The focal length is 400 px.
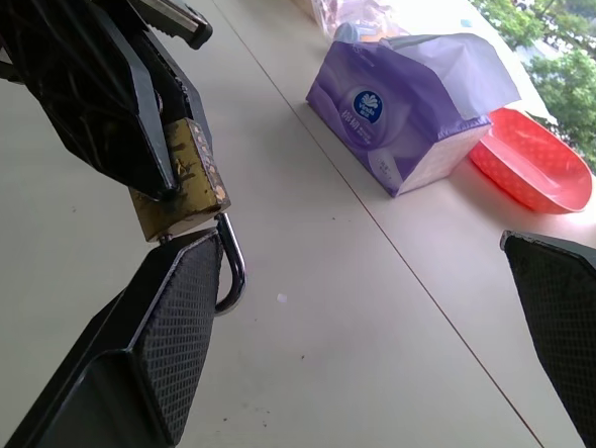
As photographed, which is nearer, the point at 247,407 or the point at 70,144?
the point at 70,144

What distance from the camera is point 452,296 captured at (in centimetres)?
28.5

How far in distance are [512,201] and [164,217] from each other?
1.341 ft

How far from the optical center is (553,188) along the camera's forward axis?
1.557 ft

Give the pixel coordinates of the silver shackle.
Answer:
(230, 270)

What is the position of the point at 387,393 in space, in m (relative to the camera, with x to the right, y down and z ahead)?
(0.049, 0.093, 0.217)

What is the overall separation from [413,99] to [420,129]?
2.4cm

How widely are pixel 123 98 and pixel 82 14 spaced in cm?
2.3

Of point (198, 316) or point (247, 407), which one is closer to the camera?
point (198, 316)

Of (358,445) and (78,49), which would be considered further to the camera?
(358,445)

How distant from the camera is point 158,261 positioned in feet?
0.248

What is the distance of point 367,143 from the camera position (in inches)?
13.43

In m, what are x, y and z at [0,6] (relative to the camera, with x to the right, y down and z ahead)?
(-0.072, -0.052, 0.095)

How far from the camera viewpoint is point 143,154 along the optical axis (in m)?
0.100

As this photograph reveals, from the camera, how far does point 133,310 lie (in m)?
0.065

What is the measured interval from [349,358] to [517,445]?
0.359 feet

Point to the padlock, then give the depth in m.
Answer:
(180, 185), 0.109 m

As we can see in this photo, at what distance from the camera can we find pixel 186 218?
4.24 inches

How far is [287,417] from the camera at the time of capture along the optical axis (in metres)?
0.189
